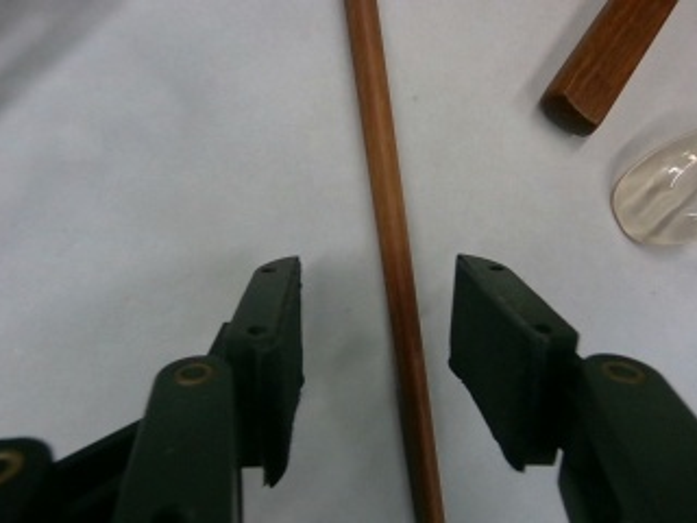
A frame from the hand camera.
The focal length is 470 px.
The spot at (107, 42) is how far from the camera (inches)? Roughly 4.5 inches.
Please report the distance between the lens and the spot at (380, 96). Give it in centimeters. I'd estimate 12.0 centimeters.
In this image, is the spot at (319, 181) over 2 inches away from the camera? yes
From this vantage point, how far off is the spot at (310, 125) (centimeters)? Close to 12.0 centimeters.
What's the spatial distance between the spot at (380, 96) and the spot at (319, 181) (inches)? Best guess: 1.1 inches.
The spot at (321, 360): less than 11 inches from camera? yes
